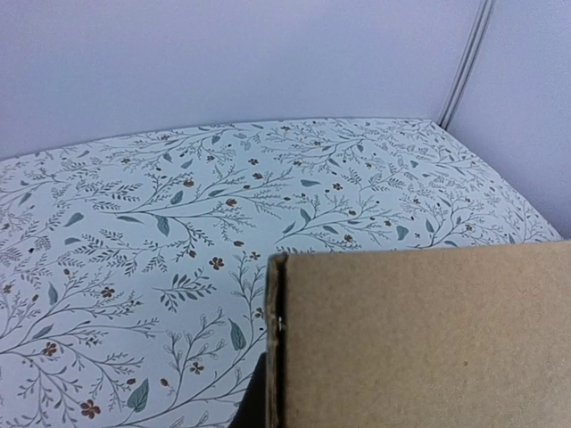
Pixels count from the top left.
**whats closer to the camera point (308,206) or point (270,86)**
point (308,206)

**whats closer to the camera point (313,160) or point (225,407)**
point (225,407)

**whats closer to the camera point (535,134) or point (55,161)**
point (55,161)

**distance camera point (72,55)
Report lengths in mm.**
approximately 373 mm

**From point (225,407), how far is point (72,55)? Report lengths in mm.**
approximately 537 mm

